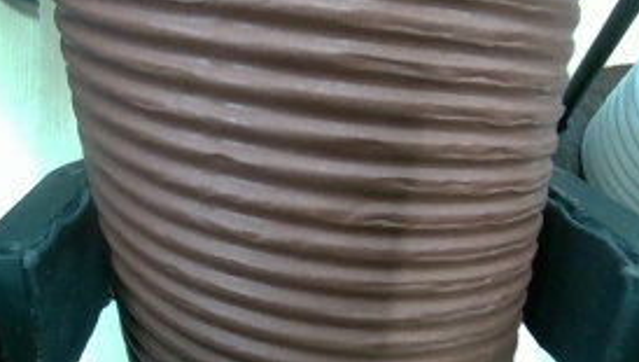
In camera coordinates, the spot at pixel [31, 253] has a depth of 0.060 m.
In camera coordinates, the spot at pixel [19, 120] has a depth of 0.221 m.
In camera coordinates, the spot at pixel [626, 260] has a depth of 0.069 m.
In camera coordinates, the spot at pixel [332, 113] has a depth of 0.050 m.
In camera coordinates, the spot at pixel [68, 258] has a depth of 0.069 m.
